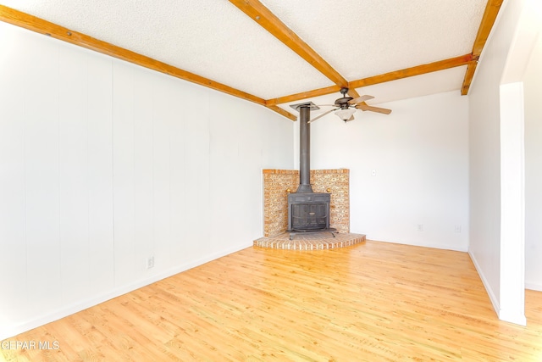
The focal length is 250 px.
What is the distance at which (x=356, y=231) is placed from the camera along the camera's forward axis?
4938 mm

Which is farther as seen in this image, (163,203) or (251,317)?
(163,203)

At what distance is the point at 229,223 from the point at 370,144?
299 centimetres

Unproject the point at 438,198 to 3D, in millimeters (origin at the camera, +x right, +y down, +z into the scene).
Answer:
(2781, 296, 4207)

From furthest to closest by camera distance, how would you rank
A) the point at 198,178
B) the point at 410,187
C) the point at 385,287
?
the point at 410,187, the point at 198,178, the point at 385,287

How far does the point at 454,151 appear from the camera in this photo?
4.07 m

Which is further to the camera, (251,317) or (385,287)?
(385,287)

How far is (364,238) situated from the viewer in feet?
15.6

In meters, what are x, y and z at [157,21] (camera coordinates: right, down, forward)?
(-0.97, -1.36, 2.16)

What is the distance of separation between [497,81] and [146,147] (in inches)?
136

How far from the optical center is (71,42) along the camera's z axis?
2.29 meters

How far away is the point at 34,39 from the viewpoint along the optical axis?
2.12 m

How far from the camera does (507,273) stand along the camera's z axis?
2066mm

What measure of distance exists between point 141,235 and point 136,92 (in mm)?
1595

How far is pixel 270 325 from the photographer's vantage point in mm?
2055

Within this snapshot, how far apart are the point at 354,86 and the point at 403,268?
2593mm

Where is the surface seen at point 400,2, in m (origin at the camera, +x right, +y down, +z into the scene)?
(1.03, -1.42, 2.00)

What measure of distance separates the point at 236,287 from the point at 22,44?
2901 millimetres

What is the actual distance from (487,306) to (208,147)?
11.7ft

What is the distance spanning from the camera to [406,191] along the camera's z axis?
4473 mm

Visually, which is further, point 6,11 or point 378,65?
point 378,65

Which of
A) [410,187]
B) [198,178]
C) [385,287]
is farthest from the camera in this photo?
[410,187]

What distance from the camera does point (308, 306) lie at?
2.35 m
